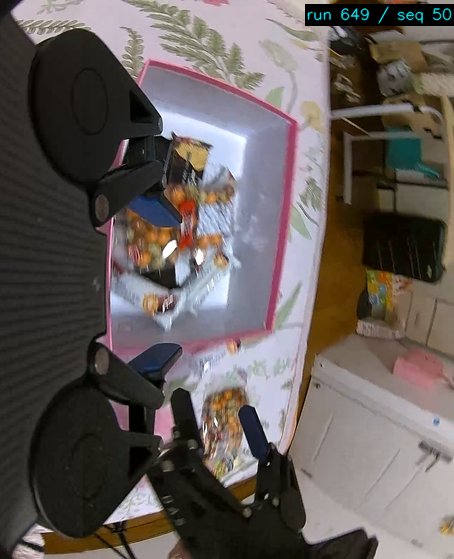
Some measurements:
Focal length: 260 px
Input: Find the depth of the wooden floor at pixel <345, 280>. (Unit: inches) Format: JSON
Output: {"result_in": 57.7}
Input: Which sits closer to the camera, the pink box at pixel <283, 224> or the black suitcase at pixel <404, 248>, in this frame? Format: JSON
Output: {"result": "pink box"}
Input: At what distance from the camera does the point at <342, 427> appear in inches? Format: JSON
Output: {"result_in": 51.0}
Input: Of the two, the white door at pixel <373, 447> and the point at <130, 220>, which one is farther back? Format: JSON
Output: {"result": "white door at pixel <373, 447>"}
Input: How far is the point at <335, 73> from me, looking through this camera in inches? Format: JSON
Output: {"result_in": 37.1}
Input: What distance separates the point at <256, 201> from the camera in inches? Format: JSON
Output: {"result_in": 13.8}
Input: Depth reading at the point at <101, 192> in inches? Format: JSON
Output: {"result_in": 2.4}
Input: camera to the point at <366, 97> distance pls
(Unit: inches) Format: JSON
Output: {"result_in": 43.0}
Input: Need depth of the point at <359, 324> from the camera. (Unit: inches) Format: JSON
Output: {"result_in": 67.1}
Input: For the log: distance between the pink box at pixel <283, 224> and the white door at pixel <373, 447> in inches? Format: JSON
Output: {"result_in": 57.9}
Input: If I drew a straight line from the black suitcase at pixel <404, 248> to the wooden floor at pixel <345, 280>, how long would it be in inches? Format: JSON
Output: {"result_in": 16.2}
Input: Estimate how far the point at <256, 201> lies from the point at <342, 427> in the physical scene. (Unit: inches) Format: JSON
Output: {"result_in": 58.5}
